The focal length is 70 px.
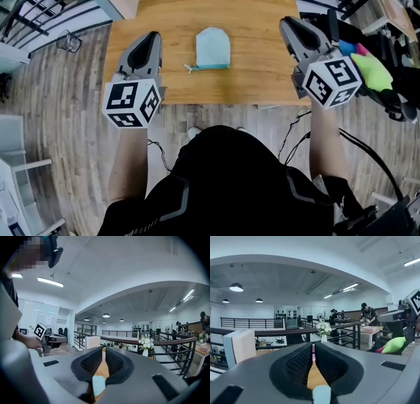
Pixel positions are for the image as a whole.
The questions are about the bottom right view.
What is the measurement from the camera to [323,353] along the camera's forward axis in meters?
0.093

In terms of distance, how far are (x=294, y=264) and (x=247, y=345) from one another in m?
1.340

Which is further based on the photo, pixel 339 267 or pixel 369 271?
pixel 369 271

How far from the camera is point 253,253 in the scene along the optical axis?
2.099 ft

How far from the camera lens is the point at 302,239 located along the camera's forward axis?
943 millimetres

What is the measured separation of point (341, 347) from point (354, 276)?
2.081 meters

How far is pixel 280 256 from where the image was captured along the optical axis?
82.3 cm

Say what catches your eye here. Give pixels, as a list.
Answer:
- pouch (322, 400)

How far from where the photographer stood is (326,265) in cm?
118.0

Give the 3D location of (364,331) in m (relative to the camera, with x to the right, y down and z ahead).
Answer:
(1.211, 0.310, 1.688)

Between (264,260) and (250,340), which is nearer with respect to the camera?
(250,340)

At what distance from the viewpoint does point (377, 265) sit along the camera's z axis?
2292 mm

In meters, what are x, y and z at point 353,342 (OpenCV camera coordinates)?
(0.977, 0.593, 1.844)

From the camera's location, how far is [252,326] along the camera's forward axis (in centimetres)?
441.5

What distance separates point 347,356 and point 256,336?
113.8 cm

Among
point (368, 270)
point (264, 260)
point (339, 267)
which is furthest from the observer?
point (368, 270)

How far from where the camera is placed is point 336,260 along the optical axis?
1.294 meters

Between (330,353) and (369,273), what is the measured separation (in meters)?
2.995
